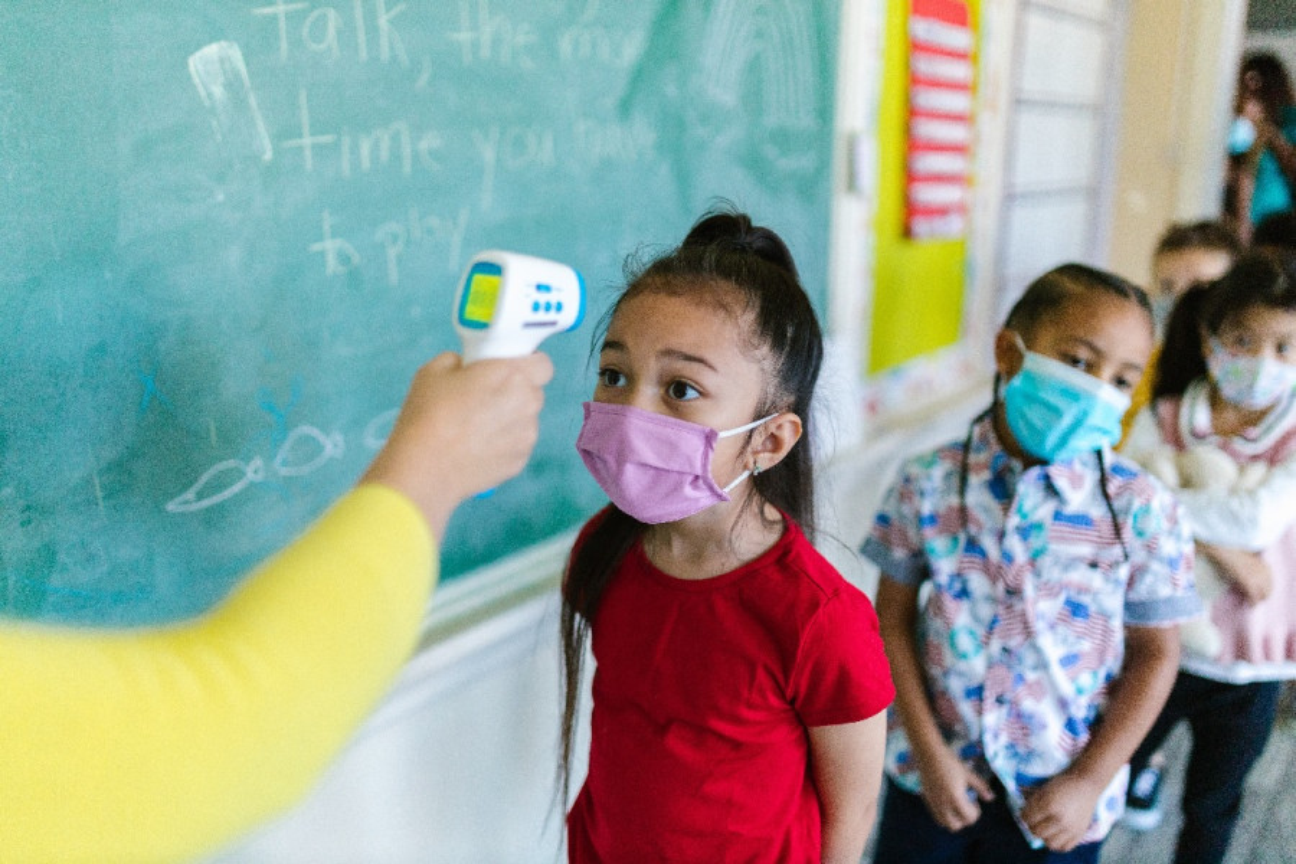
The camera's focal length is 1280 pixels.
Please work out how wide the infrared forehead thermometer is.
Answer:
My estimate is 87 mm.
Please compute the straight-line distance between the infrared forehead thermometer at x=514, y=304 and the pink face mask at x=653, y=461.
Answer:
My estimate is 164 mm.
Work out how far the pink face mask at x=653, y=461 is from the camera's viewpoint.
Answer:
About 914 mm from the camera.
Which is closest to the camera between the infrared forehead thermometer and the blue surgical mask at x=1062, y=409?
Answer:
The infrared forehead thermometer, I think.
